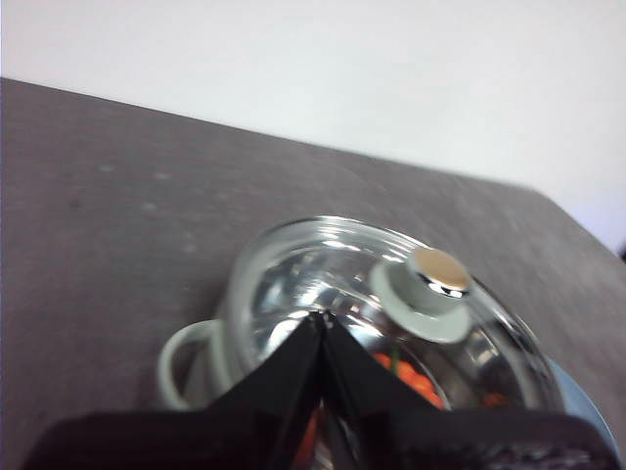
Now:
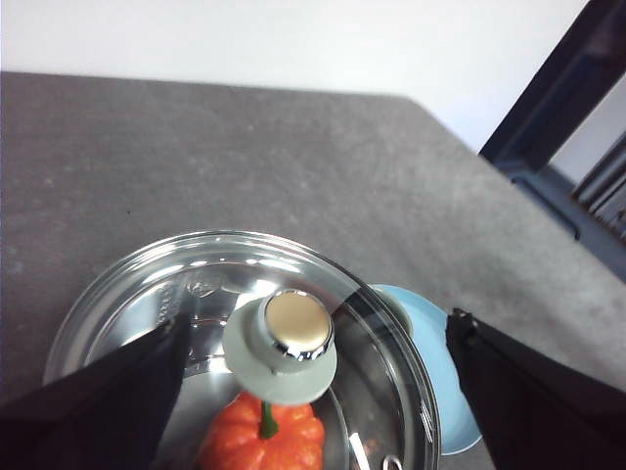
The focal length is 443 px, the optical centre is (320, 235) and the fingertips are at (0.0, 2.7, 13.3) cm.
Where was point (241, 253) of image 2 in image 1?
[378, 247]
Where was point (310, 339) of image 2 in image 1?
[450, 282]
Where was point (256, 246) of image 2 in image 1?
[391, 244]
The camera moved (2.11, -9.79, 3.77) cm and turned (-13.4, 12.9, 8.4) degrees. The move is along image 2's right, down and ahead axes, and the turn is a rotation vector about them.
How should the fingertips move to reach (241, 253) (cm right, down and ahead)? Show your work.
In image 1: (378, 247)
Lens distortion: small
Without the rotation = (378, 247) rotated by (13.4, -12.9, -8.4) degrees = (271, 141)
Parallax in y = 141 - 253 = -112 px
Pixels from centre = 141 - 235 = -94 px
Depth = (focal length · move down - pixels from centre · move ahead) / parallax = (443 · (-9.79) - (-94) · 3.77) / (-112) = (-4336.97 - (-354.38)) / (-112) = -3982.59 / (-112) = 35.6 cm
Right of the camera = (x - centre x) · depth / focal length = (241 - 320) · 35.6 / 443 = -6.3 cm
Down from the camera = (y - centre y) · depth / focal length = (253 - 235) · 35.6 / 443 = 1.4 cm
Offset = (right, down, depth) - fingertips = (-6.3, 1.4, 35.6) - (0.0, 2.7, 13.3) = (-6.3, -1.3, 22.3) cm
Would the fingertips close on that exact spot? no
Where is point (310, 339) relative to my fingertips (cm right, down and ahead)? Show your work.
In image 1: (450, 282)
Lens distortion: small
Without the rotation = (450, 282) rotated by (13.4, -12.9, -8.4) degrees = (345, 166)
Parallax in y = 166 - 339 = -173 px
Pixels from centre = 166 - 235 = -69 px
Depth = (focal length · move down - pixels from centre · move ahead) / parallax = (443 · (-9.79) - (-69) · 3.77) / (-173) = (-4336.97 - (-260.13)) / (-173) = -4076.84 / (-173) = 23.6 cm
Right of the camera = (x - centre x) · depth / focal length = (310 - 320) · 23.6 / 443 = -0.5 cm
Down from the camera = (y - centre y) · depth / focal length = (339 - 235) · 23.6 / 443 = 5.5 cm
Offset = (right, down, depth) - fingertips = (-0.5, 5.5, 23.6) - (0.0, 2.7, 13.3) = (-0.5, 2.8, 10.3) cm
Would the fingertips close on that exact spot? no
